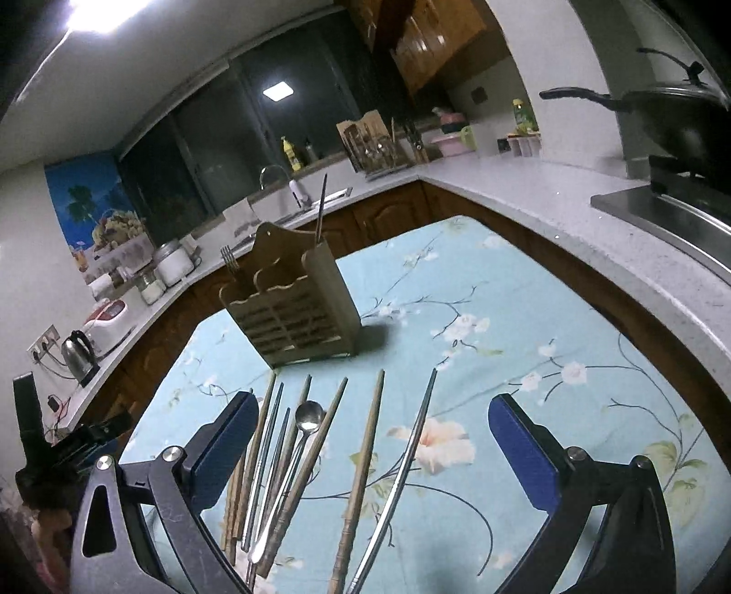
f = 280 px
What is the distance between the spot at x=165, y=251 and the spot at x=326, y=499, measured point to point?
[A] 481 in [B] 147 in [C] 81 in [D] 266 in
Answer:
C
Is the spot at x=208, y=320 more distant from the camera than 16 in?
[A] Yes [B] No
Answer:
A
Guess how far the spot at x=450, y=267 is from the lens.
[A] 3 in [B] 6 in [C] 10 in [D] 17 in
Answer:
D
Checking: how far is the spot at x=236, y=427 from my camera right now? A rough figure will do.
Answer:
3 in
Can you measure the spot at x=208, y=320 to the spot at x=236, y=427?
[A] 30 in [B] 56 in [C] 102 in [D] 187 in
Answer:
A
